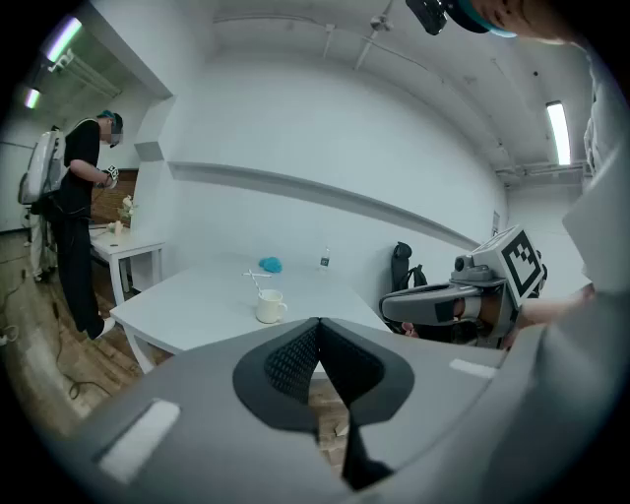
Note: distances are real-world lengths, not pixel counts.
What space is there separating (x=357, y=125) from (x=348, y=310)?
1561 millimetres

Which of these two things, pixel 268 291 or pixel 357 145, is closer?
pixel 268 291

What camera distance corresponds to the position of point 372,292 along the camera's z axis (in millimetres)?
1601

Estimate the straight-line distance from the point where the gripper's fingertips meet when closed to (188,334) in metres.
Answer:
0.44

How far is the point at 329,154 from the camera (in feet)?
3.75

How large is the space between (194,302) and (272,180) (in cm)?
114.5

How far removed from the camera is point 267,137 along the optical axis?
1037 millimetres

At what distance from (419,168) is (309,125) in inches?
48.47

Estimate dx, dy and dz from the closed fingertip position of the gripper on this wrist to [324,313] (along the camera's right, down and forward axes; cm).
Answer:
(2.4, 21.0, 47.9)

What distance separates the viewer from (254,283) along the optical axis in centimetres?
71.5

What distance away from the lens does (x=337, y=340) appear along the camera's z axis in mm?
82

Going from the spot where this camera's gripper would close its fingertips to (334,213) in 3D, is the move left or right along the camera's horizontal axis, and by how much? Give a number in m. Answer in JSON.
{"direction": "right", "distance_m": 0.157}

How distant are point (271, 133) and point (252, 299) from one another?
1.29m

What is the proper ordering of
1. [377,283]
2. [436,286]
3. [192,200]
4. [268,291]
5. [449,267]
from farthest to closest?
[449,267]
[377,283]
[192,200]
[268,291]
[436,286]

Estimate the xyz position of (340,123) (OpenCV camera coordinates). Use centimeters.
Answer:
(21.4, -116.6, 111.0)

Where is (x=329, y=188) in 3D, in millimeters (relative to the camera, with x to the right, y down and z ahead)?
(113, -557, 1272)

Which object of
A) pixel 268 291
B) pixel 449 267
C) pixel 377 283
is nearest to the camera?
pixel 268 291

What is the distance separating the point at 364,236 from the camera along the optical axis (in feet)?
4.80

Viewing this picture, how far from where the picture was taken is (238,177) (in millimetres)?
1176

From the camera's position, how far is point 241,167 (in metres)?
1.06

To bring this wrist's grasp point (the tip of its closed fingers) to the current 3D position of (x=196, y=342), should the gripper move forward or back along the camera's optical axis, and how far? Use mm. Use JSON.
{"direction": "forward", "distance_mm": 178}

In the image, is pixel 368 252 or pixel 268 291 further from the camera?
pixel 368 252

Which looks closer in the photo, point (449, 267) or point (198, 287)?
point (198, 287)

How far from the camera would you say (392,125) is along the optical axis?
1.18 meters

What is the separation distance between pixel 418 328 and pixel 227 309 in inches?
21.84

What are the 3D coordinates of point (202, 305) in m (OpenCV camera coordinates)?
(-0.406, 0.197, 0.433)

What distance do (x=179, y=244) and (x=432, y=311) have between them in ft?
5.89
